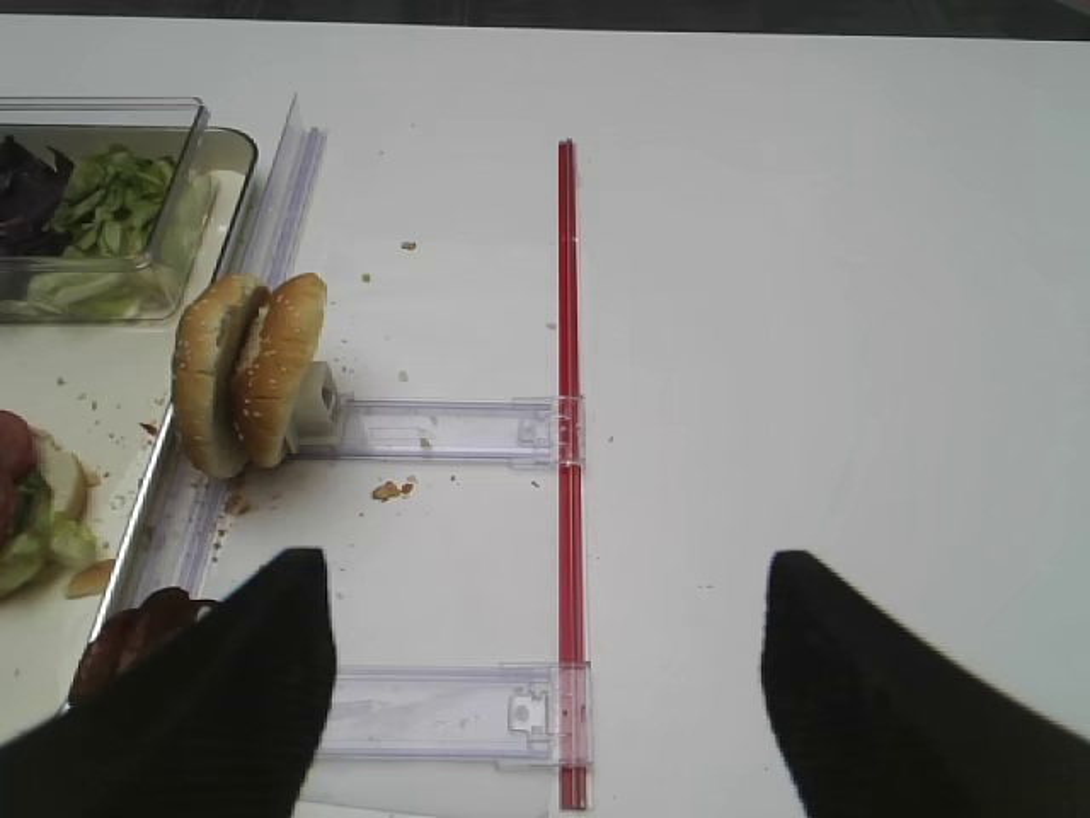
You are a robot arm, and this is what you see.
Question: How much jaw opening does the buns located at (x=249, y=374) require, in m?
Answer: I'd estimate 0.025 m.

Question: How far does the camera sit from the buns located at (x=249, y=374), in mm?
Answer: It's 336 mm away.

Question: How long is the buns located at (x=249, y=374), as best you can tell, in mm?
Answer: Around 79 mm long.

